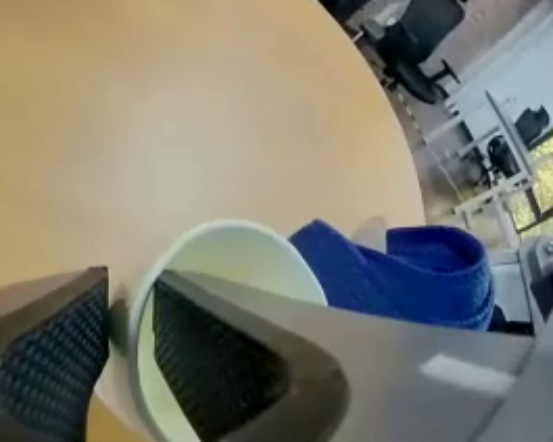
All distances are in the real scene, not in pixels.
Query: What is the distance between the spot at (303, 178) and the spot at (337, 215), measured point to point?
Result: Roughly 0.05 m.
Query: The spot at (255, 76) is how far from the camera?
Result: I'd estimate 0.33 m.
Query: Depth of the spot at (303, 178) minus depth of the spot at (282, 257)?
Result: Roughly 0.17 m farther from the camera.
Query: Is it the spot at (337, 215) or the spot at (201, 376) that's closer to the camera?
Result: That would be the spot at (201, 376).
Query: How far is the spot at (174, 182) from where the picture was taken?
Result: It's about 0.21 m away.
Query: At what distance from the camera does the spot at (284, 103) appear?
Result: The depth is 0.35 m.
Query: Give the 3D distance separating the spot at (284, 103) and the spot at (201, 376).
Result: That's roughly 0.31 m.
